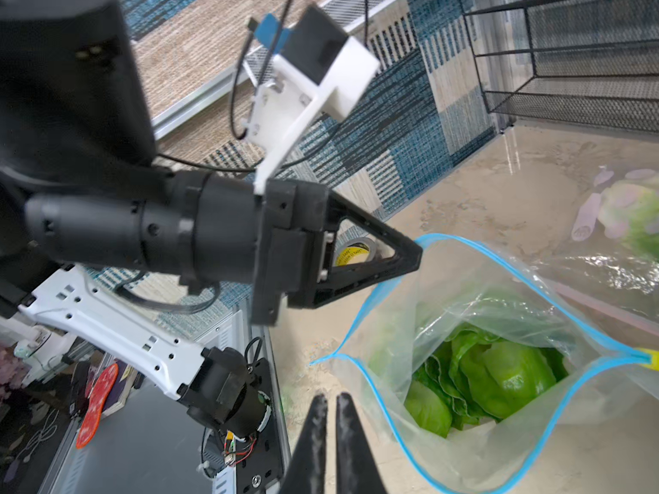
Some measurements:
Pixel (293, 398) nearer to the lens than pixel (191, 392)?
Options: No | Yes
No
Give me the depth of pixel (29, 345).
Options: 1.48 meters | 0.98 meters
0.98 meters
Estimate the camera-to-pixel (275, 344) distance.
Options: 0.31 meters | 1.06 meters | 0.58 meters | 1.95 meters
0.58 meters
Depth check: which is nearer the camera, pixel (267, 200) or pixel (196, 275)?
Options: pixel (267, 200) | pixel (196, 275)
pixel (267, 200)
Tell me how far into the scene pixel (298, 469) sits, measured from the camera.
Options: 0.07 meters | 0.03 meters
0.07 meters
